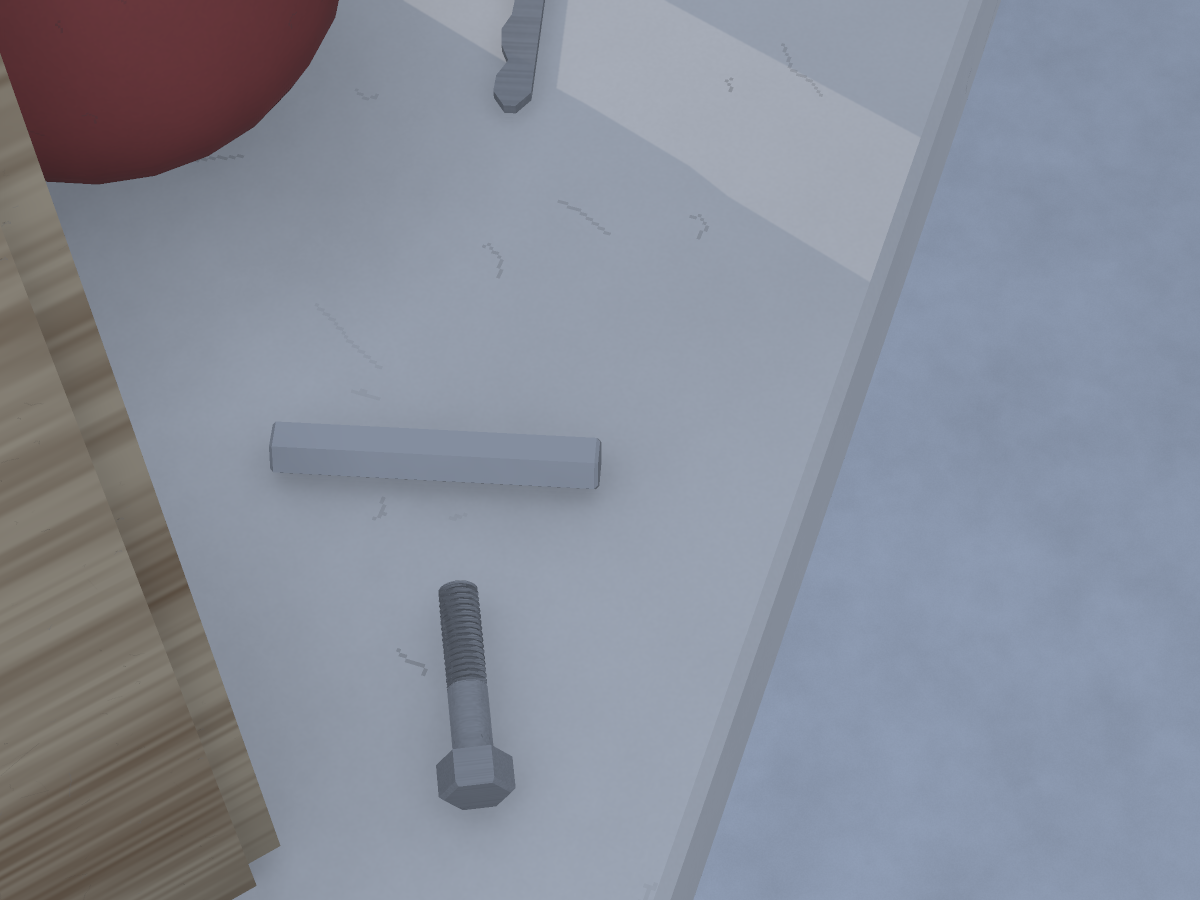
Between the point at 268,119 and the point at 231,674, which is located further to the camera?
the point at 268,119

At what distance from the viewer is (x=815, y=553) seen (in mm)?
1432

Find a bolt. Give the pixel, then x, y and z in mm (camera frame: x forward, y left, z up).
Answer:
[473, 747], at (348, 18, -41)

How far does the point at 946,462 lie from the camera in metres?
1.461

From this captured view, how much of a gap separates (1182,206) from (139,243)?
123.1 centimetres

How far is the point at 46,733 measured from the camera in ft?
0.939

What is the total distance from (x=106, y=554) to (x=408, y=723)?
10.3cm

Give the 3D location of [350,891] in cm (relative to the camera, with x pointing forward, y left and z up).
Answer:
(34.8, 3.5, -6.1)

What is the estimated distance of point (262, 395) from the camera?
0.391 metres

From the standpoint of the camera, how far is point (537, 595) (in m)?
0.371

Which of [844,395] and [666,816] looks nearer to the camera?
[666,816]

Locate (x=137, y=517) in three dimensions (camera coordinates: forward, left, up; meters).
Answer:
(0.270, 0.050, -0.007)

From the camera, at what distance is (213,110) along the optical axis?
0.378 meters

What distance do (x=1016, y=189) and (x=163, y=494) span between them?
123.7 centimetres

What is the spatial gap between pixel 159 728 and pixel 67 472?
0.058 metres

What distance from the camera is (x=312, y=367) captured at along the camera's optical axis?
393 millimetres

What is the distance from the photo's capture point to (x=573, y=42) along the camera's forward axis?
1.399 ft

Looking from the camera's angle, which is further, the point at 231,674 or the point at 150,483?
the point at 231,674
